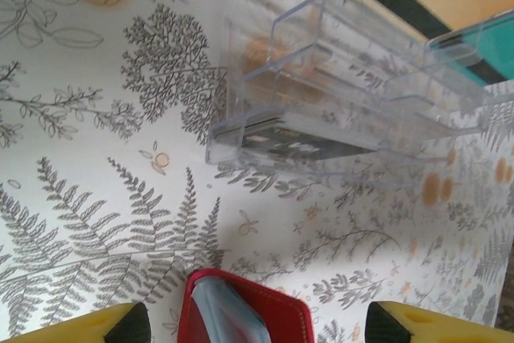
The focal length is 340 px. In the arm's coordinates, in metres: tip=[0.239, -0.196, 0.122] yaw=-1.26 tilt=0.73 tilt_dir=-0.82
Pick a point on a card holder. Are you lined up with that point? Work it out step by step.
Card holder: pixel (257, 332)
Going straight down, the gripper lands at: (124, 233)
Gap right in the image ≈ 0.039 m
Gap up in the image ≈ -0.043 m
Image right, in the arm's axes = (cos(yaw), sin(yaw)) = (cos(-1.26), sin(-1.26)) = (0.306, -0.952)
Image up, in the arm's axes = (-sin(yaw), cos(yaw)) = (0.952, 0.306)
Move = gap right · image right + gap up · image up = 0.039 · (0.306, -0.952) + (-0.043) · (0.952, 0.306) = (-0.029, -0.050) m
Goal = tip + move = (0.239, -0.196) + (-0.029, -0.050) = (0.210, -0.246) m
Length of the move = √((-0.029)² + (-0.050)²) = 0.058 m
Lined up (within 0.02 m)? 0.058 ≥ 0.02, so no
